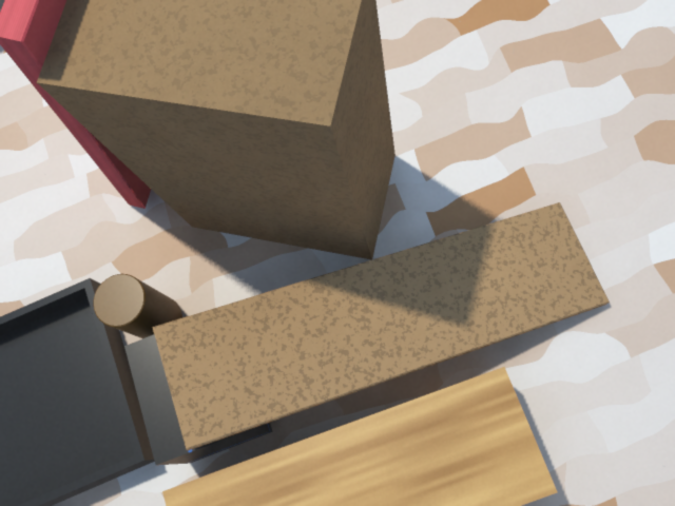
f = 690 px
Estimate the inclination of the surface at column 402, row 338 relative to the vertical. 76°.
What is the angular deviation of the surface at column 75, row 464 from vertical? 90°.
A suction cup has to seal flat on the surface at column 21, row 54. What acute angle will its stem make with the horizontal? 0°.
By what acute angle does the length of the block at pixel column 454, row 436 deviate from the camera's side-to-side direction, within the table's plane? 19°.
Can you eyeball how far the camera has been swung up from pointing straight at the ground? 18°.
